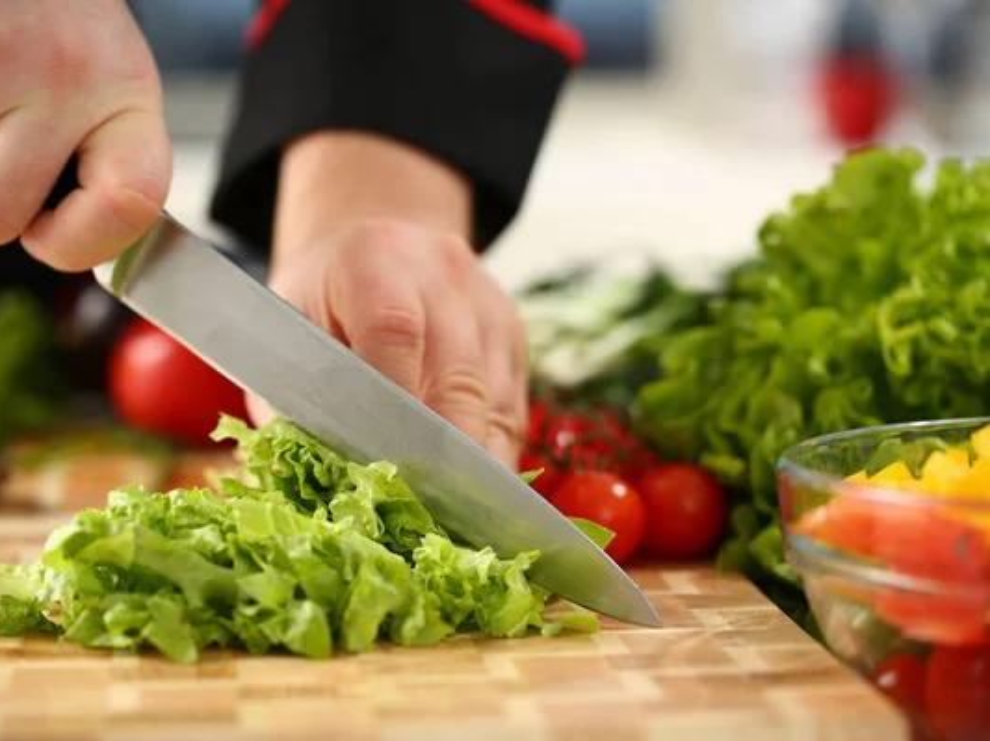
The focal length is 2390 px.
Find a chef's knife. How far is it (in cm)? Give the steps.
Position in the image: (355, 409)
Edges: (60, 186), (656, 621)
Apparent span = sqrt((656 - 60)**2 + (621 - 186)**2) = 738 px
True span ~ 22.0 cm
Distance from the camera = focal length * true span / apparent span = 2390 * 22.0 / 738 = 71.2 cm
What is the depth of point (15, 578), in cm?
69.1
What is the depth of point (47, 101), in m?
0.691
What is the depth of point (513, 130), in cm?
92.6
